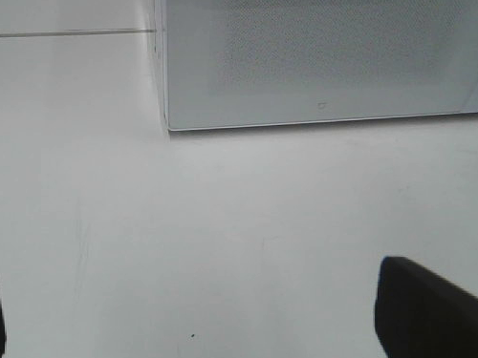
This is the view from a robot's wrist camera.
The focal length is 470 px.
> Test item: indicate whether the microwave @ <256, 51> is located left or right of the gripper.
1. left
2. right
2.
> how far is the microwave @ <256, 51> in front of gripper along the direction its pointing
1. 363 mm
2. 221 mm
1.
